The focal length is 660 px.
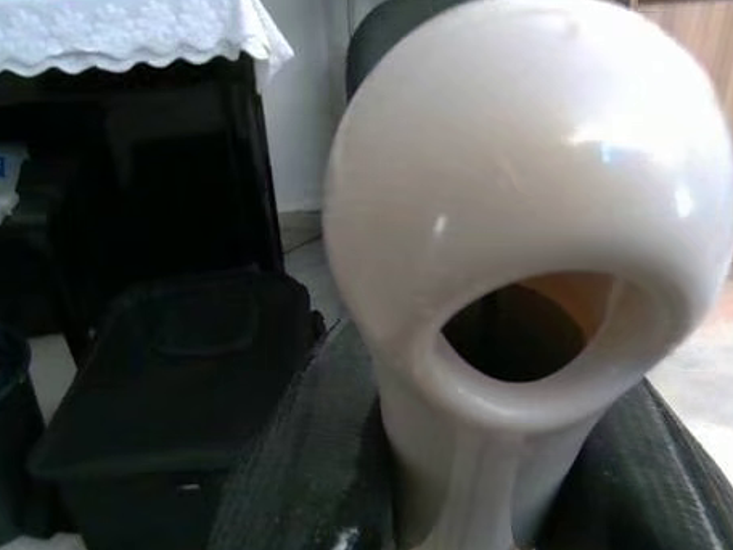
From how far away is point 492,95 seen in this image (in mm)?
54

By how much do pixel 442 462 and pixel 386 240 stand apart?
2.2 centimetres

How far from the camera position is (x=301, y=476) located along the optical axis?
0.06 metres

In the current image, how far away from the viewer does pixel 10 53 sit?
0.96 meters

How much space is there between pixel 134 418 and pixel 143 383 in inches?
2.84

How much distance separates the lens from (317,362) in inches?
2.94

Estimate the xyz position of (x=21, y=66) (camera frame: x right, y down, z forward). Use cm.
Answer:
(-49.1, -29.7, 97.1)

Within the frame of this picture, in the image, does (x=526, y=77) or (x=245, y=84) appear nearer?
(x=526, y=77)

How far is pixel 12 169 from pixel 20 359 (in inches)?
11.78

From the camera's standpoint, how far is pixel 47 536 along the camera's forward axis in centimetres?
101.6

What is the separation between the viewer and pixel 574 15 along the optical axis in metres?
0.06

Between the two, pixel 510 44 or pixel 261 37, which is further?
pixel 261 37

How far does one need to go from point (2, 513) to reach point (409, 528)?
43.45 inches

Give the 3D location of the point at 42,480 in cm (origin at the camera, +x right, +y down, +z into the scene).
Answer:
(-41.1, 26.1, 84.7)

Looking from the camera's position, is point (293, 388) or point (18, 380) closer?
point (293, 388)

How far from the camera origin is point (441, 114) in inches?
2.19

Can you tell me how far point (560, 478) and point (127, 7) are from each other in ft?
3.46

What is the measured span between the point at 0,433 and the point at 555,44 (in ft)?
3.50

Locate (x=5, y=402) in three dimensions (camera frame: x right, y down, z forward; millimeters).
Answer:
(-507, 181, 946)

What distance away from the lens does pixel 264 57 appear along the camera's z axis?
39.41 inches

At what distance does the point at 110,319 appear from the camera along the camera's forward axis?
111.9cm
